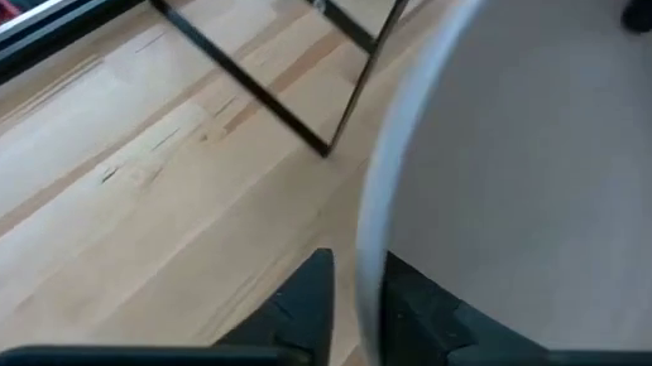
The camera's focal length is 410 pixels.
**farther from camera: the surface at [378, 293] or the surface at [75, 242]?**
the surface at [75, 242]

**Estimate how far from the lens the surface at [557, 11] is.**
129 mm

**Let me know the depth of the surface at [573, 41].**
138 mm

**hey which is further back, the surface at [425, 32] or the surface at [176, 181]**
the surface at [425, 32]

